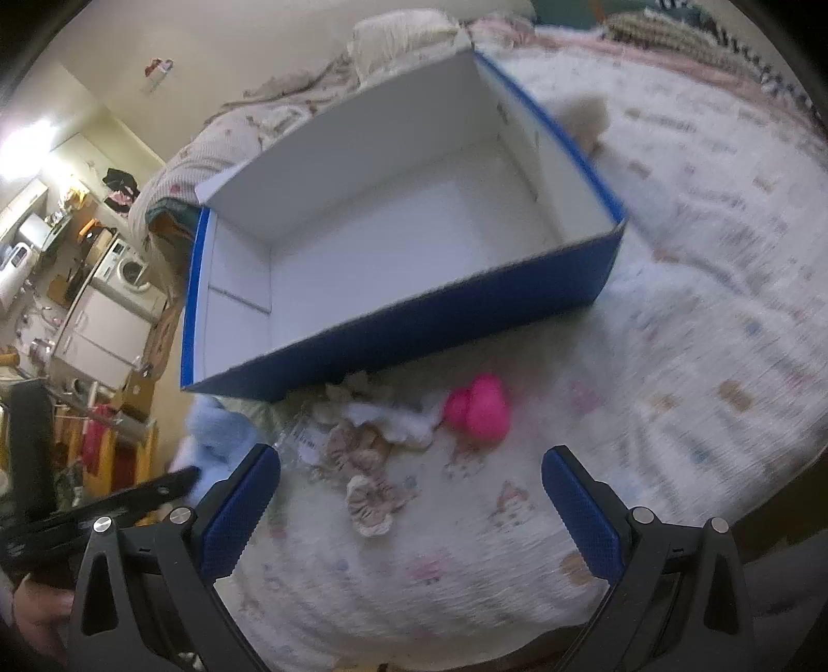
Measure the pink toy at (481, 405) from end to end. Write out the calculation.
True size ≈ 4.0 cm
Endpoints: (469, 433), (495, 376)
Apparent size = √((495 - 469)² + (433 - 376)²) = 63 px
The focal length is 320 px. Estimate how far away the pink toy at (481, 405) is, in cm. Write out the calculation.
Distance = focal length × true size / apparent size = 320 × 4.0 / 63 = 20.3 cm
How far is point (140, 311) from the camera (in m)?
2.011
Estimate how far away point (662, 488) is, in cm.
14.2
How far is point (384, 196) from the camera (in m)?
0.327
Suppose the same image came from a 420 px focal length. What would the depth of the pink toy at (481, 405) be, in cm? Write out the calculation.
Distance = focal length × true size / apparent size = 420 × 4.0 / 63 = 26.7 cm
